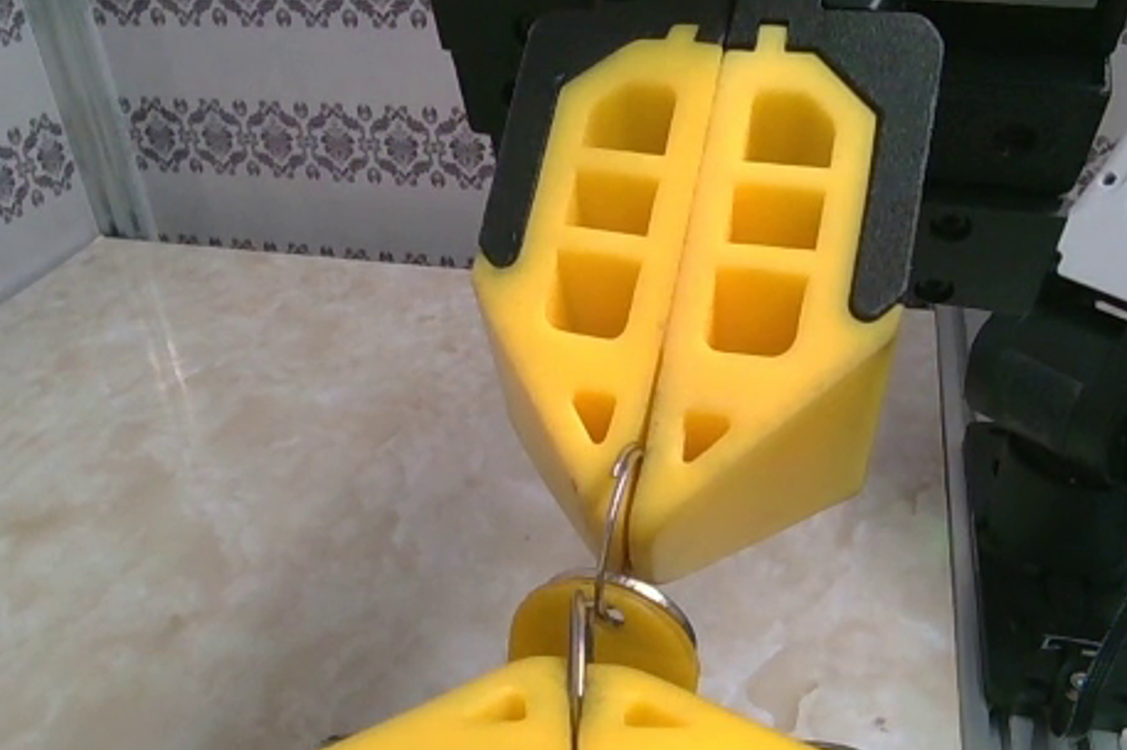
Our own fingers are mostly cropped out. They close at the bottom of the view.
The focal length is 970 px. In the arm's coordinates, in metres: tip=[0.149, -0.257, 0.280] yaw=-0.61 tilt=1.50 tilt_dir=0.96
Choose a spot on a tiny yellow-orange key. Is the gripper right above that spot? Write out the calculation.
Tiny yellow-orange key: pixel (622, 622)
Where the gripper would land: below the image
Gap right in the image ~ 0.006 m
Gap up in the image ~ 0.011 m
Image right, in the arm's axes = (cos(yaw), sin(yaw)) = (cos(-0.61), sin(-0.61)) = (0.820, -0.573)
Image up, in the arm's axes = (-sin(yaw), cos(yaw)) = (0.573, 0.820)
Move = gap right * image right + gap up * image up = 0.006 * (0.820, -0.573) + 0.011 * (0.573, 0.820) = (0.011, 0.006) m
Target = tip + move = (0.149, -0.257) + (0.011, 0.006) = (0.160, -0.251) m
Length of the move = sqrt(0.011**2 + 0.006**2) = 0.013 m
Lined up (within 0.02 m)? 0.013 < 0.02, so yes
